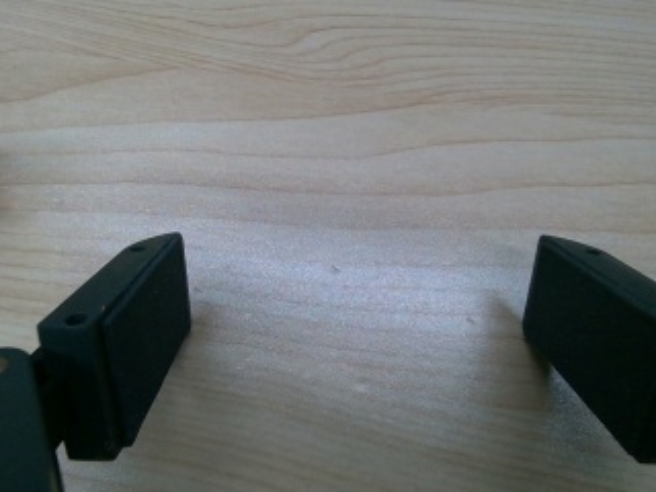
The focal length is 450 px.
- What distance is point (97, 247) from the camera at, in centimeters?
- 11.0 cm
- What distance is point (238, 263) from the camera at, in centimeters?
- 10.9 cm
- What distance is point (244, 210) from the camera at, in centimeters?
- 11.6 cm
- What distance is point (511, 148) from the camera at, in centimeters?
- 12.7 cm
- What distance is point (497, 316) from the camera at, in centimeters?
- 10.4 cm
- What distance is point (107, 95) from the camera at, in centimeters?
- 13.3 cm
